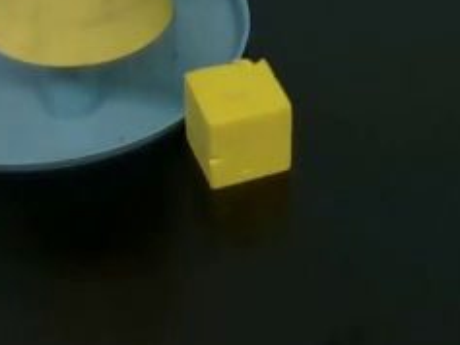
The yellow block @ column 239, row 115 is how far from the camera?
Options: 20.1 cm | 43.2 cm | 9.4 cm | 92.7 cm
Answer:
43.2 cm
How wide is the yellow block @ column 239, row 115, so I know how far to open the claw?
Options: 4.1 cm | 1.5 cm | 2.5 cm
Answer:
4.1 cm
